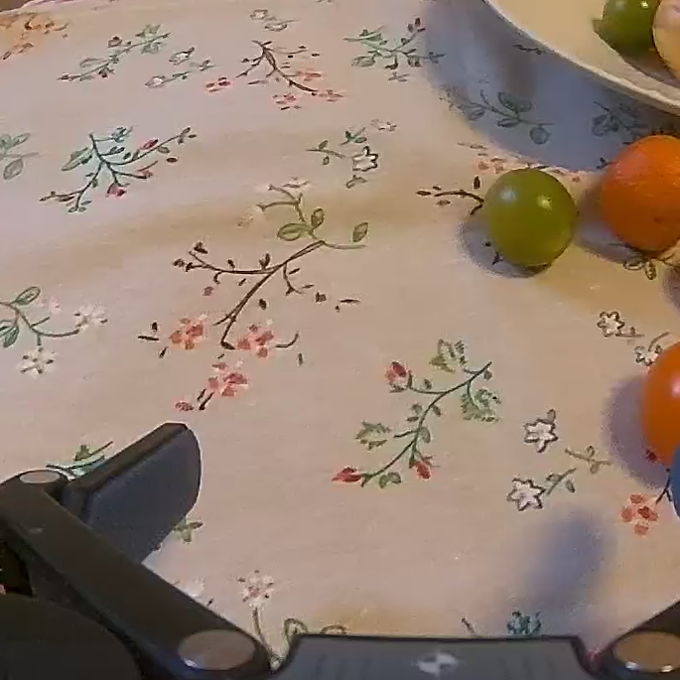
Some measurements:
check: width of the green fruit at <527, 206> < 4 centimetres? yes
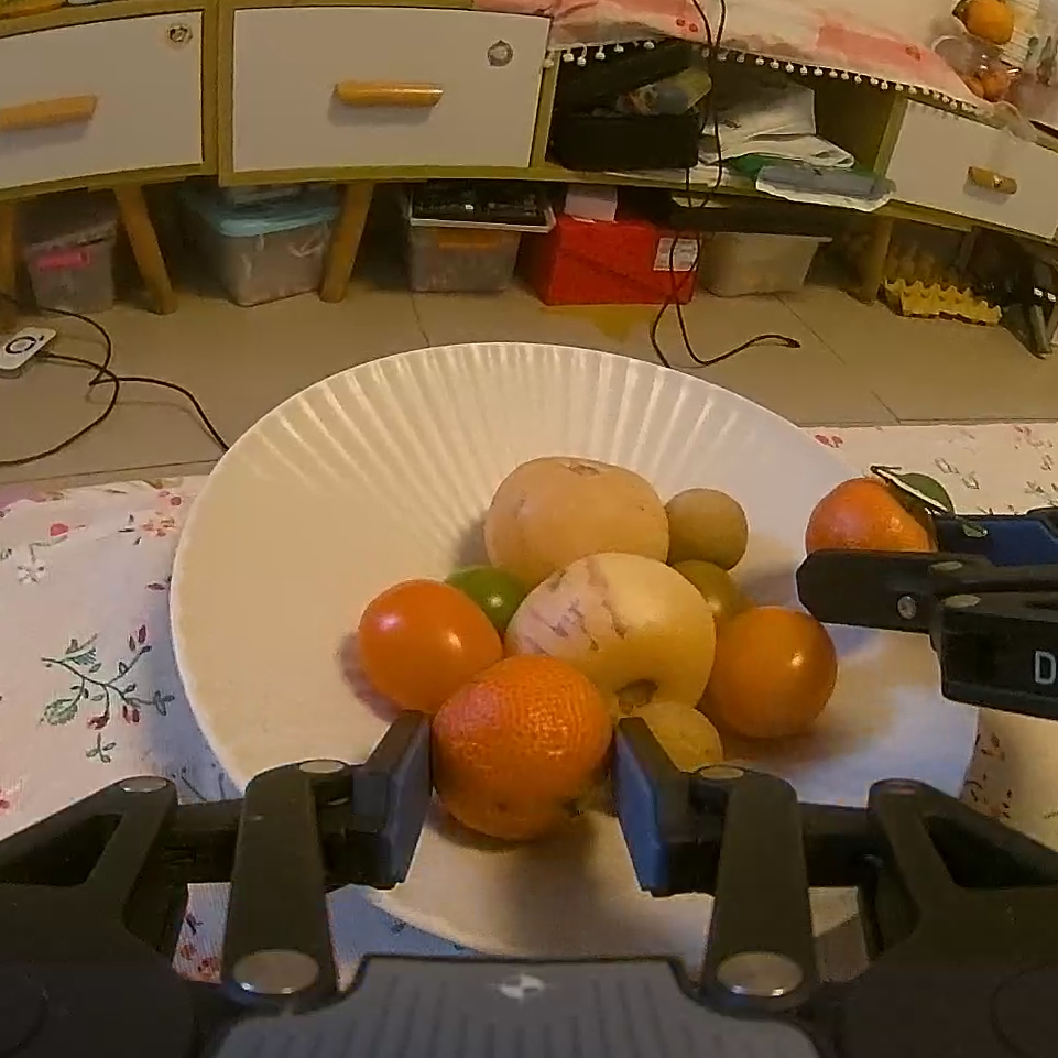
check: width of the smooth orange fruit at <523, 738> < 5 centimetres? yes
